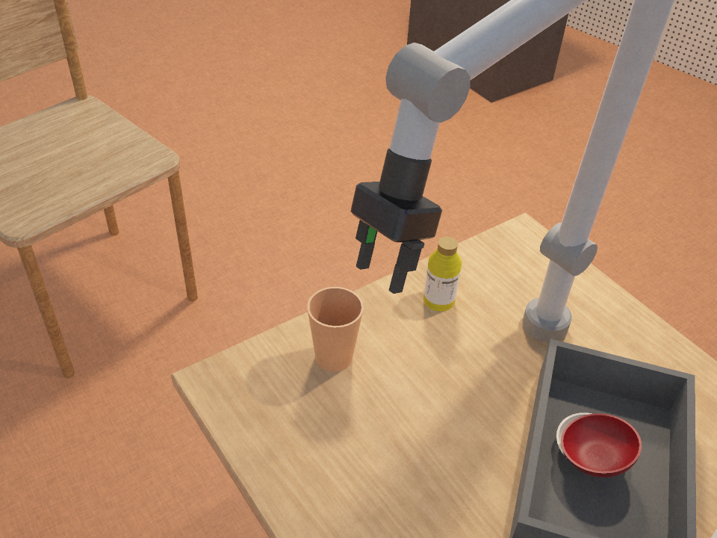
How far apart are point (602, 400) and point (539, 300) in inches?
6.81

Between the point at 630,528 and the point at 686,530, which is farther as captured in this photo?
the point at 630,528

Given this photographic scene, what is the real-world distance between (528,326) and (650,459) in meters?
0.264

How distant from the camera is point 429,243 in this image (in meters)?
2.301

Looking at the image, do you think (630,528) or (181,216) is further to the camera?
(181,216)

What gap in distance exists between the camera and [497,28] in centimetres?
72.2

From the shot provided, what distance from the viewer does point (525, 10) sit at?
0.728 meters

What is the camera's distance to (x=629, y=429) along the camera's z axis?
39.65 inches

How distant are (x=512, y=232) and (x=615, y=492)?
20.70 inches

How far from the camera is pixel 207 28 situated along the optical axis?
325.9 centimetres

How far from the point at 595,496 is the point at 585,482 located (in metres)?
0.023

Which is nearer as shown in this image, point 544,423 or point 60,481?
point 544,423

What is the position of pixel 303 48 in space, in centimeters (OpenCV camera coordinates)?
(-22.8, -91.3, 316.2)

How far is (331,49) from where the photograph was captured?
316.7 cm

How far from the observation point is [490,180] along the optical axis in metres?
2.547

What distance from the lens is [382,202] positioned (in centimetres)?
74.9

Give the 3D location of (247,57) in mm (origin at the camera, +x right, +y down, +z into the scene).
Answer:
(-450, -855, 3088)
